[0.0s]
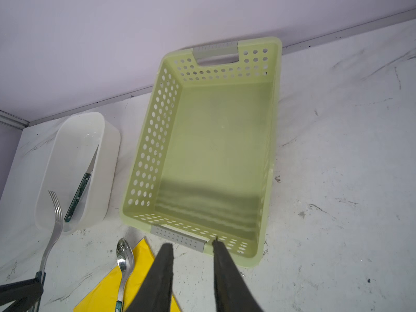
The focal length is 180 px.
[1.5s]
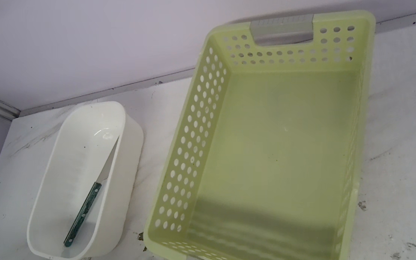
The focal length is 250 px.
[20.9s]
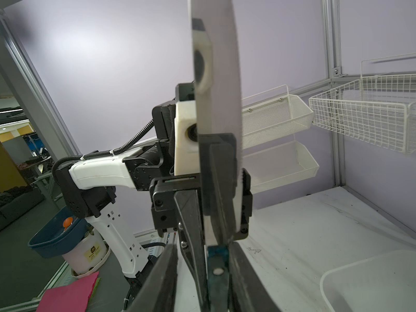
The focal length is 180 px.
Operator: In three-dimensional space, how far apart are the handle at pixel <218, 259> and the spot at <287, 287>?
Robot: About 53.2cm apart.
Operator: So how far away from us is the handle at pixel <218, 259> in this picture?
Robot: 7.6cm, roughly.
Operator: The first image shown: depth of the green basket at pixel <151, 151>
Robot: It's about 31.9cm away.
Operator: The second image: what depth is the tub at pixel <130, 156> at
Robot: 43.1cm.
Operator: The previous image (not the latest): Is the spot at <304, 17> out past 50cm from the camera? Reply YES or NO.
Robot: NO
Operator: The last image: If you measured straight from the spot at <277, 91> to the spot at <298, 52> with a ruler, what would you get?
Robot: About 13.2cm apart.
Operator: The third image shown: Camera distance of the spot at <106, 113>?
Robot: Depth: 65.1cm.
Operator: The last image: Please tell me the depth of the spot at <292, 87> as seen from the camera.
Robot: Roughly 64.8cm.
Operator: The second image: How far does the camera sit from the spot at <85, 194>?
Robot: Around 47.7cm.
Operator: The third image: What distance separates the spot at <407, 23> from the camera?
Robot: 40.2cm.
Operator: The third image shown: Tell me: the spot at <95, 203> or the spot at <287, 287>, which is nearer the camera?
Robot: Going with the spot at <95, 203>.
